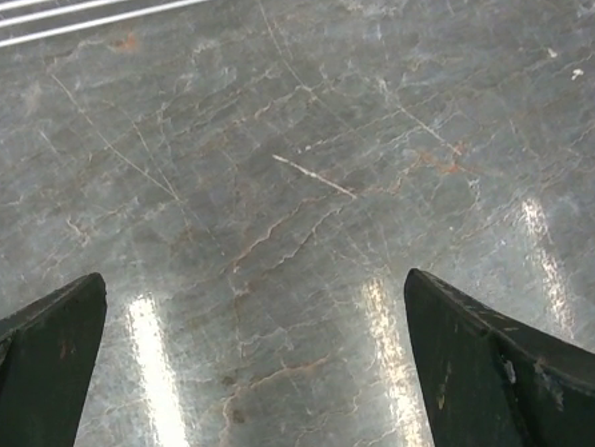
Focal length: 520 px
the point at (94, 403) depth (from camera):
34.4 cm.
the point at (184, 218) distance to camera:
36.6 cm.
the point at (422, 254) distance from lens:
39.1 cm.
